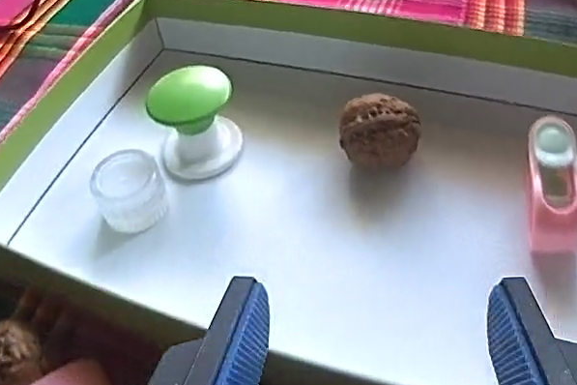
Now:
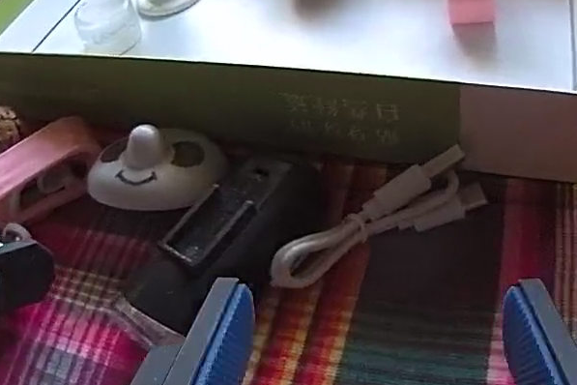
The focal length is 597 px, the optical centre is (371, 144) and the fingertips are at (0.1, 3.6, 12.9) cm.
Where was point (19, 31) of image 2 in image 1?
[25, 177]
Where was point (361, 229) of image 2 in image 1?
out of view
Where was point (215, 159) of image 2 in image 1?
out of view
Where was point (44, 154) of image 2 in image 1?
out of view
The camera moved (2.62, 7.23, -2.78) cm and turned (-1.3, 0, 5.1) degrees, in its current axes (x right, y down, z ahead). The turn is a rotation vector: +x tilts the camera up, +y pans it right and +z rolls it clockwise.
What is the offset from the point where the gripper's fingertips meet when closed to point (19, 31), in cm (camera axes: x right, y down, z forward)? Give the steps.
Match in image 1: (25, 177)
Lens distortion: too large to triangulate
Estimated depth: about 23.5 cm
Right of the camera: about -16.1 cm
Down from the camera: about -5.1 cm
Offset = (right, down, depth) - fingertips = (-16.1, -5.1, 23.5) - (0.1, 3.6, 12.9) = (-16.2, -8.7, 10.6) cm
Between the fingers? no
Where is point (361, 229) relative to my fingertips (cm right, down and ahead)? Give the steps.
Match in image 1: out of view, so can't triangulate
Estimated depth: about 16.0 cm
Right of the camera = (x - centre x) * depth / focal length = (361 - 371) * 16.0 / 597 = -0.3 cm
Down from the camera = (y - centre y) * depth / focal length = (229 - 144) * 16.0 / 597 = 2.3 cm
Offset = (right, down, depth) - fingertips = (-0.3, 2.3, 16.0) - (0.1, 3.6, 12.9) = (-0.4, -1.3, 3.1) cm
Between the fingers? no
